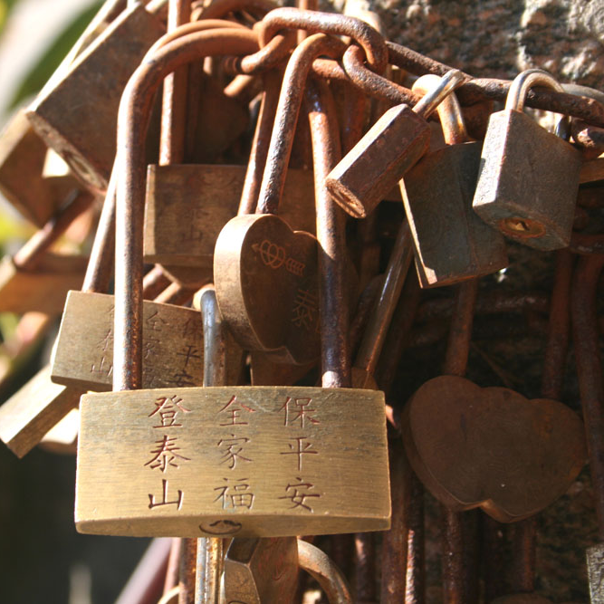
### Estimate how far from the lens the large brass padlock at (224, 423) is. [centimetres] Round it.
About 25 cm.

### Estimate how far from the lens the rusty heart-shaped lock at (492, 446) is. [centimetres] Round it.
About 28 cm.

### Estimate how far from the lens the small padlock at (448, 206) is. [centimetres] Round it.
About 27 cm.

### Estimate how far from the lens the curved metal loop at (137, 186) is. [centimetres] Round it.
About 28 cm.

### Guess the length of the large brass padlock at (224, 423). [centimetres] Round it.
It's 8 cm long.

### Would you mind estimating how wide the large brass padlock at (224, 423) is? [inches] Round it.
The large brass padlock at (224, 423): about 2 in.

